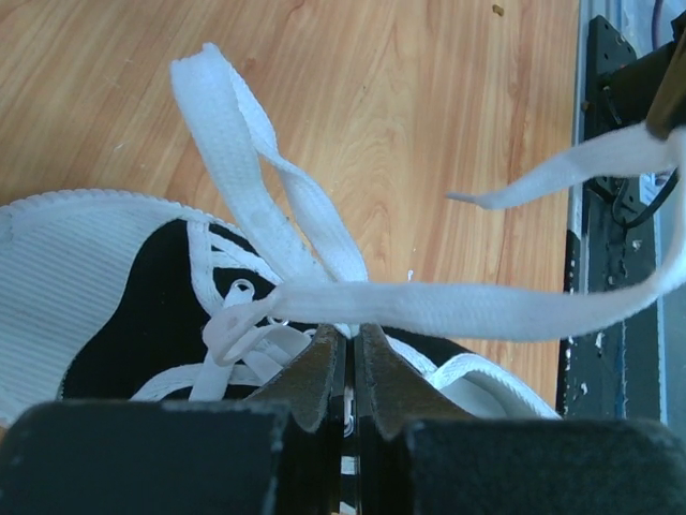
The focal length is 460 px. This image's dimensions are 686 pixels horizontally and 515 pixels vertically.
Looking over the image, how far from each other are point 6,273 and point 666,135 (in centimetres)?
16.4

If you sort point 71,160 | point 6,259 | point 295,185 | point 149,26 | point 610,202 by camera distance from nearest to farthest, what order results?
point 295,185, point 6,259, point 71,160, point 149,26, point 610,202

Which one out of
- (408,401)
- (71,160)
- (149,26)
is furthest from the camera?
(149,26)

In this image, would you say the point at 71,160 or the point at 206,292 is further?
the point at 71,160

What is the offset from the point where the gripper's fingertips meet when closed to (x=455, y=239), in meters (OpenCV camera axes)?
(0.068, -0.030, 0.141)

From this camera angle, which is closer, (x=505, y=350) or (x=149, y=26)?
(x=149, y=26)

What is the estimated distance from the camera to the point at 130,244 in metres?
0.155

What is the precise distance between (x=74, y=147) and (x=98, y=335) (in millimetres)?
89

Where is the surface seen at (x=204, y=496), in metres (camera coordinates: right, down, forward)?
(-0.009, 0.016, 0.031)

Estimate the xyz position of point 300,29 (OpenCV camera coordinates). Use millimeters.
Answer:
(-24, -129, 263)

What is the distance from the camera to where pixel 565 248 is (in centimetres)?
35.0

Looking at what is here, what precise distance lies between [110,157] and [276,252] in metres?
0.135

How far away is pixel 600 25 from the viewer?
44.8cm

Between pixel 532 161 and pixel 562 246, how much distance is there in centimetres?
6.9

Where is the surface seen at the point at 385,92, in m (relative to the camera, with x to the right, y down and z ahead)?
(0.026, -0.102, 0.287)

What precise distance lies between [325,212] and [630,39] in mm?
547

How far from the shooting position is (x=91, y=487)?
3.1 cm

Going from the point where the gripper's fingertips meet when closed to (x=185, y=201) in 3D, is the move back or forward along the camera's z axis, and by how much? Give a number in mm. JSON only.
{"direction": "forward", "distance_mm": 59}

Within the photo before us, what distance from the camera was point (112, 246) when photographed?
0.152 m

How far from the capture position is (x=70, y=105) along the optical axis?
19.2cm

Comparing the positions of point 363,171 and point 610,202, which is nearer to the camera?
point 363,171

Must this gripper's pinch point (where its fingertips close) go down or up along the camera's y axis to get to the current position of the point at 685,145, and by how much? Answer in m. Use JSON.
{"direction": "up", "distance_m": 0.035}

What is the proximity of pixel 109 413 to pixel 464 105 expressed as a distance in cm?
32.9

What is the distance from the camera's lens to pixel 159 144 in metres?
0.208

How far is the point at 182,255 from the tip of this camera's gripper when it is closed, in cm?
6.3

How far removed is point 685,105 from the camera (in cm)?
6.4

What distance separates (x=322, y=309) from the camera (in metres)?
0.095
